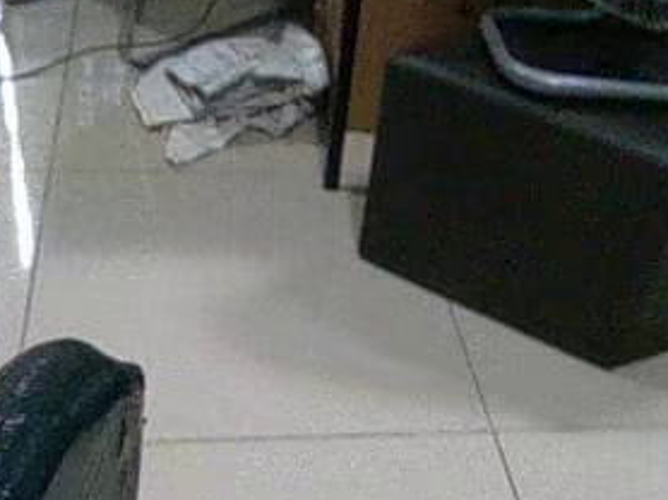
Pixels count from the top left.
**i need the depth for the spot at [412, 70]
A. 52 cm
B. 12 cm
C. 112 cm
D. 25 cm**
C

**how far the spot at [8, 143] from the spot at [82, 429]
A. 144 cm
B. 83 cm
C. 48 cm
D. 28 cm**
A

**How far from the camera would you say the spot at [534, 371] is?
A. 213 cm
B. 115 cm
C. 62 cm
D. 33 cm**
B

